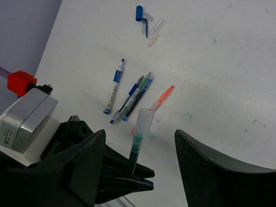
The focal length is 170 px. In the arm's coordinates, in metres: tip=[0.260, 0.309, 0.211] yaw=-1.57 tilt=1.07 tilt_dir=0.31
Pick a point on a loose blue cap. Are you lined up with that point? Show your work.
Loose blue cap: pixel (138, 12)
Going straight down, the gripper lands at: (145, 126)
Gap right in the picture ≈ -0.107 m
Gap up in the picture ≈ 0.259 m
Picture right, in the arm's axes = (cos(yaw), sin(yaw)) = (cos(-1.57), sin(-1.57)) = (0.001, -1.000)
Picture up, in the arm's axes = (-sin(yaw), cos(yaw)) = (1.000, 0.001)
Move = gap right × picture right + gap up × picture up = -0.107 × (0.001, -1.000) + 0.259 × (1.000, 0.001) = (0.259, 0.107) m
New position = tip + move = (0.260, 0.309) + (0.259, 0.107) = (0.519, 0.416) m
Length of the move = √(0.259² + 0.107²) = 0.280 m
Lined up (within 0.02 m)? 0.280 ≥ 0.02, so no
